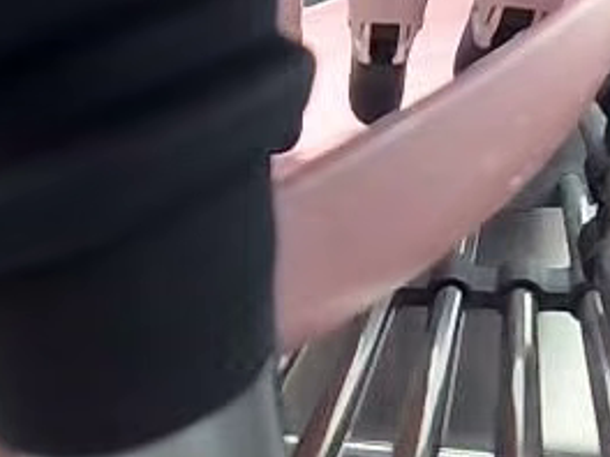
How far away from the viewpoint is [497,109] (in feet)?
0.30

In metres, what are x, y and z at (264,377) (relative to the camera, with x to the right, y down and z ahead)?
(-0.004, 0.013, 0.061)

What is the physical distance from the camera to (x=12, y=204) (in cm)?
4.4

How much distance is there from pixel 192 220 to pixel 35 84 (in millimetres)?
14

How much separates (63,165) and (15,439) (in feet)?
0.09

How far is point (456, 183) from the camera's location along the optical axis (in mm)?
89

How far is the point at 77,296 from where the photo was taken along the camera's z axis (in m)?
0.05

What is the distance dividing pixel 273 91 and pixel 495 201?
0.173 ft

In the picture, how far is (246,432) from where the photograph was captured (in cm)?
6.0

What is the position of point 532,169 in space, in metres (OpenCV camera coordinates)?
(0.032, -0.008, 0.103)

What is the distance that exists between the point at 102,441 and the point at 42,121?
0.03 m

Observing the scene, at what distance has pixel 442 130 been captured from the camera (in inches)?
3.35

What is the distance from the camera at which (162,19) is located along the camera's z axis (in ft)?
0.16

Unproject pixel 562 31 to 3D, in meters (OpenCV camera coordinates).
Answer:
(0.033, -0.025, 0.096)

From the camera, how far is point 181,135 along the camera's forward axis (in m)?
0.05

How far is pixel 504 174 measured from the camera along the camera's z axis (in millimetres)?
97

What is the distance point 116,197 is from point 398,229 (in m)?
0.05
